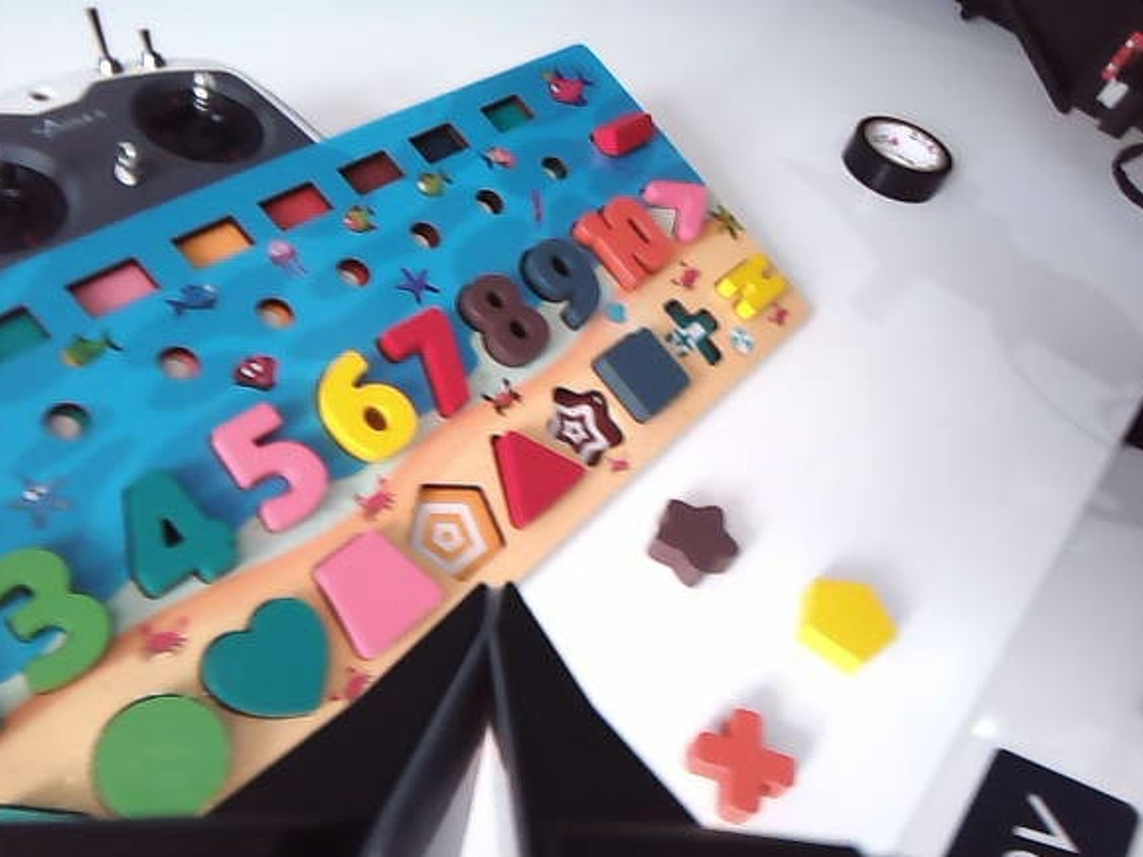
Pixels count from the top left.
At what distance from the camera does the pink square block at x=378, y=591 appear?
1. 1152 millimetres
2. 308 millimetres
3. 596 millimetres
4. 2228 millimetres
2

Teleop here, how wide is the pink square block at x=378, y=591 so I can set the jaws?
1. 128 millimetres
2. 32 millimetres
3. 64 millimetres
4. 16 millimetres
2

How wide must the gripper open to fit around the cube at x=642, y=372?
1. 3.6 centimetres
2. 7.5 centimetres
1

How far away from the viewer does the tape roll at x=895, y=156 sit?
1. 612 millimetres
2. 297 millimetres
1

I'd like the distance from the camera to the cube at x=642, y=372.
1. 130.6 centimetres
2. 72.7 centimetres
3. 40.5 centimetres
3

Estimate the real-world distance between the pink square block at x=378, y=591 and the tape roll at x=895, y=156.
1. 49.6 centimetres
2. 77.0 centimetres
1

